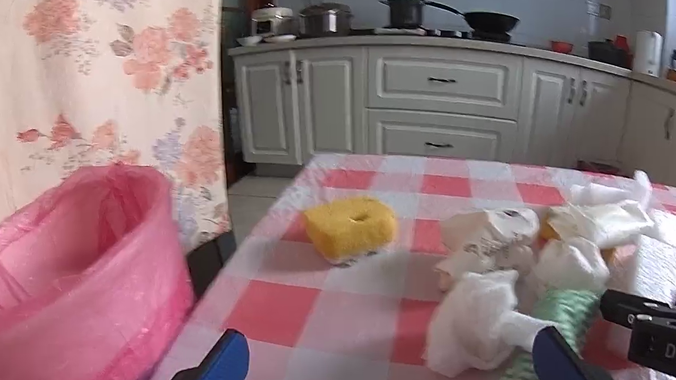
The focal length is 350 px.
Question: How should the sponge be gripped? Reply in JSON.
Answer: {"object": "sponge", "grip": "pinch gently from opposite sides", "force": "light"}

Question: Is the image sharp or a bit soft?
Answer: A bit soft

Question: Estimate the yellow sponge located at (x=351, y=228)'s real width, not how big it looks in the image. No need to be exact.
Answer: It's about 70 mm across.

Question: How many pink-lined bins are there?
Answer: There is one pink-lined bin.

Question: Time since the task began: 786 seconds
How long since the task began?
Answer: 786 seconds

